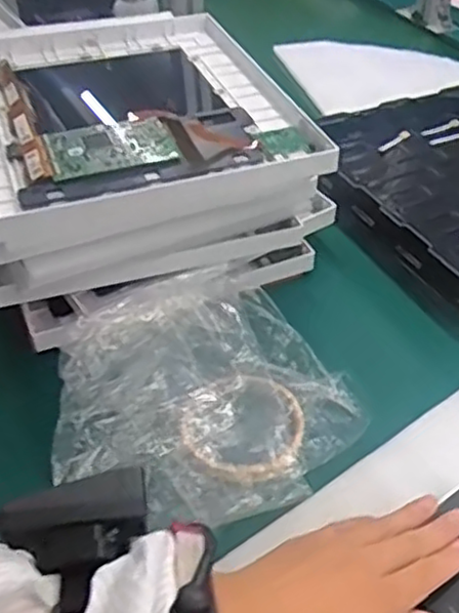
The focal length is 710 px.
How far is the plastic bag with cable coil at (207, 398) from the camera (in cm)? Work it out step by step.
Opposite edges: (56, 419), (365, 417)
True size ≈ 22.5 cm
Size in pixels = √((365 - 56)² + (419 - 417)²) = 309 px
Depth = focal length · true size / size in pixels = 710 · 22.5 / 309 = 51.7 cm
